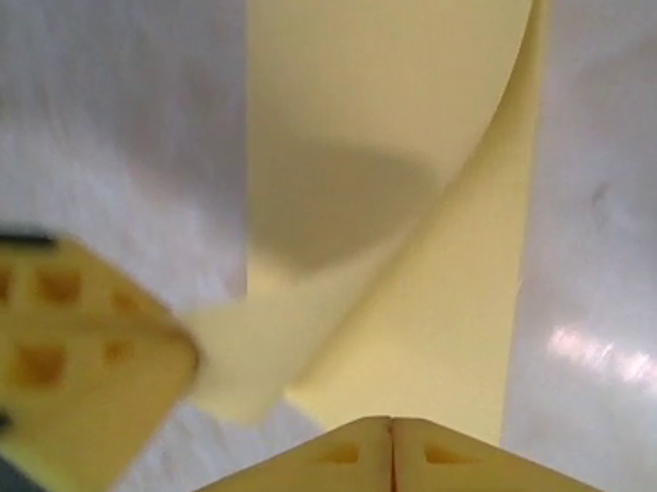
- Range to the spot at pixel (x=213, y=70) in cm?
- 21.6 cm
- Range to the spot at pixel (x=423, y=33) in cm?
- 14.4 cm
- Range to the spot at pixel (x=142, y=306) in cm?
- 15.2 cm
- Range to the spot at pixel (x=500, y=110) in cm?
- 13.3 cm
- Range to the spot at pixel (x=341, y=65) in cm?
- 16.8 cm
